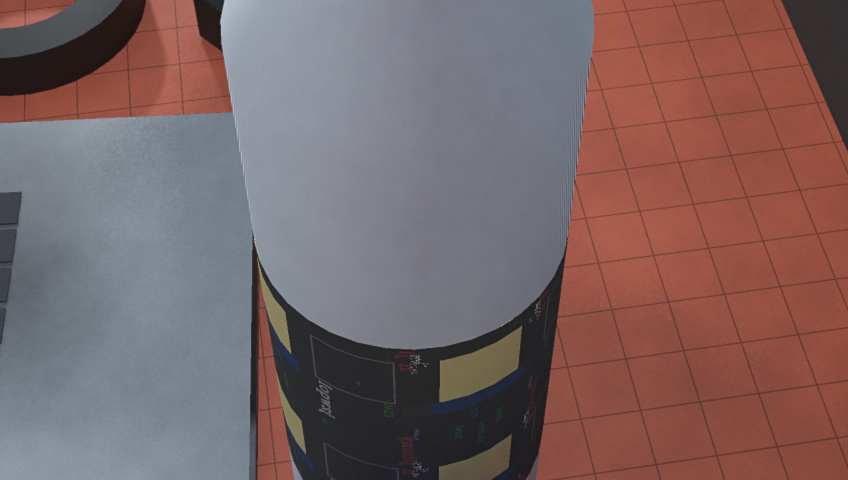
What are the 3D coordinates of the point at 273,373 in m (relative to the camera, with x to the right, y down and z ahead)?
(-0.058, 0.051, 0.548)

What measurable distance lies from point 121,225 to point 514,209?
0.909 feet

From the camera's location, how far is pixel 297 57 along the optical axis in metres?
0.308

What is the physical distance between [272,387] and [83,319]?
7.7 centimetres

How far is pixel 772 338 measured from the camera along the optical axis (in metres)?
0.557

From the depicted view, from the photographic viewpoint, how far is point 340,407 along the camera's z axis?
0.406 m

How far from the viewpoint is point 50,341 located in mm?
542

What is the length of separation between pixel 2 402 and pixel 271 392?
0.325 feet

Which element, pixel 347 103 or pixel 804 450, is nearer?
pixel 347 103

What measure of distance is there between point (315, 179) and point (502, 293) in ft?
0.217

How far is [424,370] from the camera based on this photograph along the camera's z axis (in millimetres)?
381

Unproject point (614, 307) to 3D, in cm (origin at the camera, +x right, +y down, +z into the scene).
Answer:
(7.6, 2.7, 56.6)

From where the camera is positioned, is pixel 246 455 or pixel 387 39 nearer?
pixel 387 39

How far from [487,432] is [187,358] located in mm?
159

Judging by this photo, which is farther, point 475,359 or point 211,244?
point 211,244

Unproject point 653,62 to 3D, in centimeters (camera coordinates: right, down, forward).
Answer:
(10.4, -8.0, 64.5)

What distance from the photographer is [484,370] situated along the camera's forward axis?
390 millimetres

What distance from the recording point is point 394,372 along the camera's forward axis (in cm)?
38.2

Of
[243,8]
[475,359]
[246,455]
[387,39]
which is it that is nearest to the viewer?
[387,39]

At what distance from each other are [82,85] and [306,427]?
0.872 ft

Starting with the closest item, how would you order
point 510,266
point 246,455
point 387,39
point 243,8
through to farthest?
point 387,39
point 243,8
point 510,266
point 246,455

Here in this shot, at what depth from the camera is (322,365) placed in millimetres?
393

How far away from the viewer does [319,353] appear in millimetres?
389
